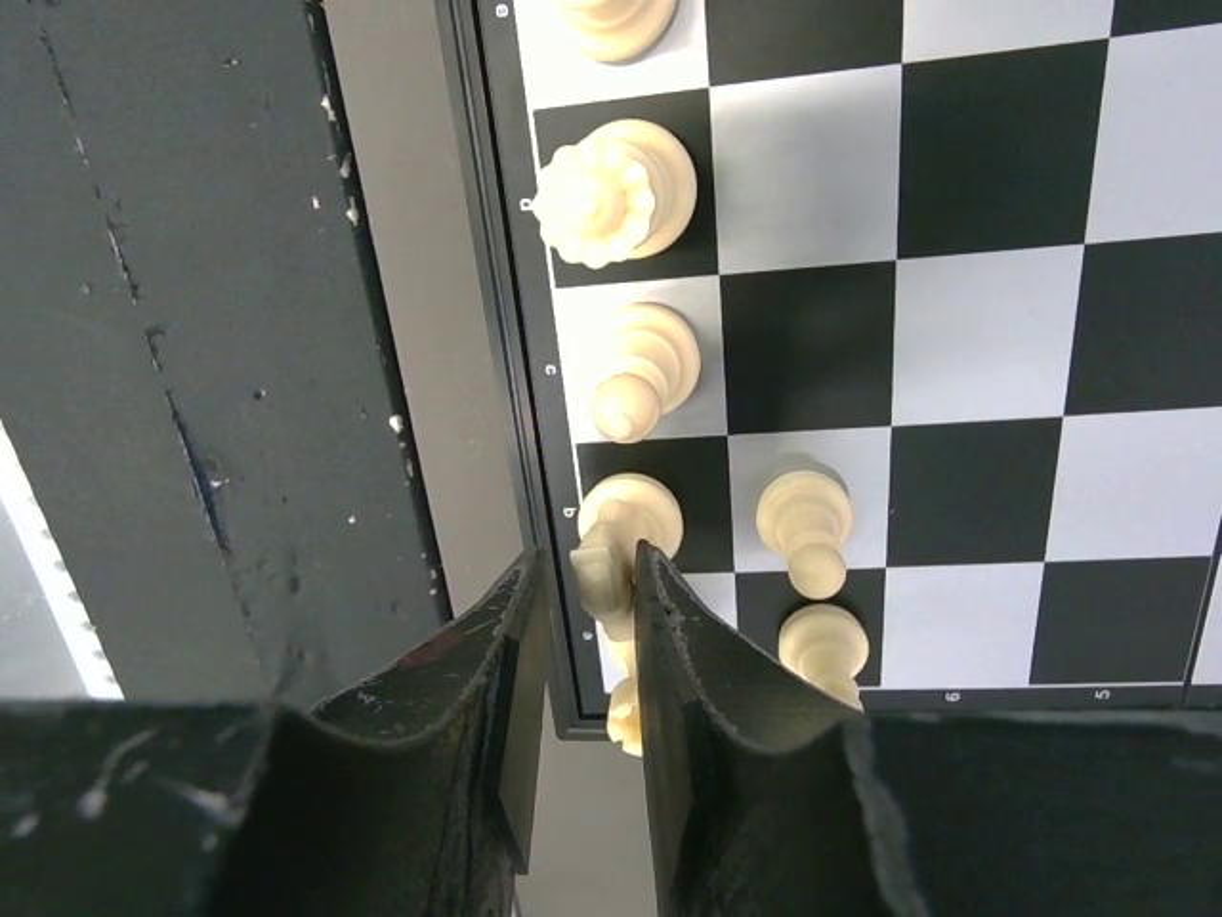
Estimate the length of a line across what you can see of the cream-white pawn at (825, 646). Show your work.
True size ≈ 1.9 cm
Opposite edges: (786, 625), (861, 666)
Size in the image = √((861 − 786)² + (666 − 625)²) = 85 px
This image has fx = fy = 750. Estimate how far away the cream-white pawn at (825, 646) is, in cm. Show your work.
Distance from the camera = focal length × true size ÷ size in the image = 750 × 1.9 ÷ 85 = 16.8 cm
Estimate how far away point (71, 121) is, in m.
0.175
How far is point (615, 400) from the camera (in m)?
0.124
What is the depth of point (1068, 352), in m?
0.152
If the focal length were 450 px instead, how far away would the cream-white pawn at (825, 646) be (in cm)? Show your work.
Distance from the camera = focal length × true size ÷ size in the image = 450 × 1.9 ÷ 85 = 10.1 cm
